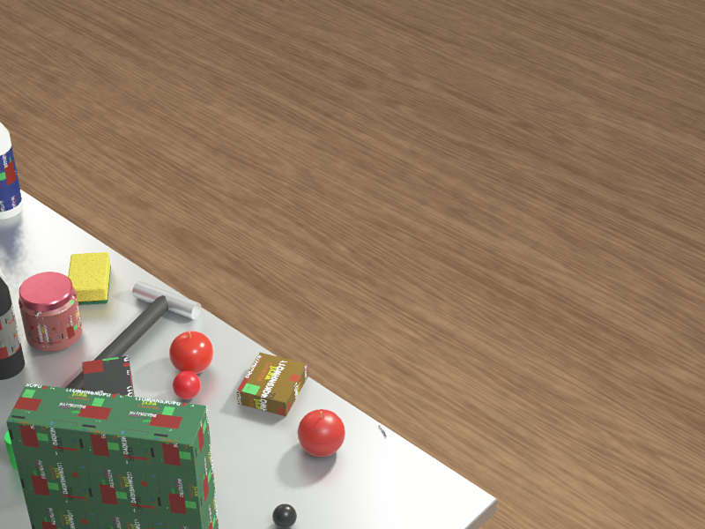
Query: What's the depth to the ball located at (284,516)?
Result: 1.56 metres from the camera.
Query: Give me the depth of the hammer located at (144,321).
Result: Somewhere near 1.85 metres.
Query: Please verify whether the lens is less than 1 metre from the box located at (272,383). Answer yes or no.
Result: no
